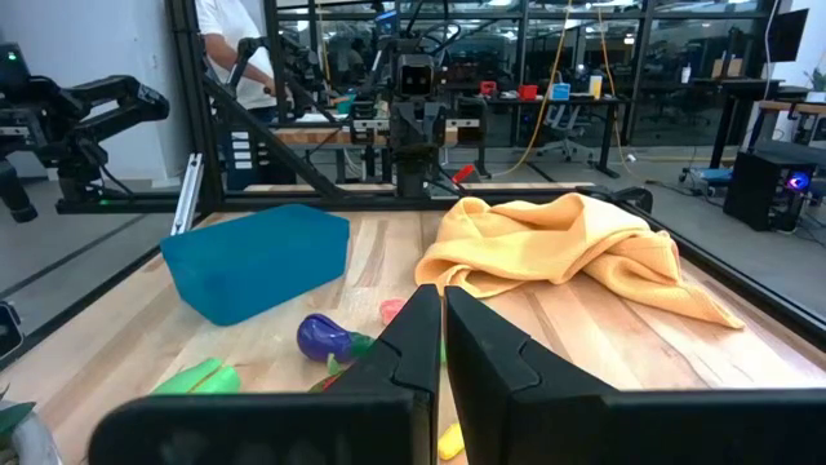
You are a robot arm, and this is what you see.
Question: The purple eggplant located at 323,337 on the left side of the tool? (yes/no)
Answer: Yes.

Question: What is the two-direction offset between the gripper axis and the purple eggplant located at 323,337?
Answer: 86 mm to the left, 156 mm down.

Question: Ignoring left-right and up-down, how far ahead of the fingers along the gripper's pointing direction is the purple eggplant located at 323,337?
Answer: 209 mm.

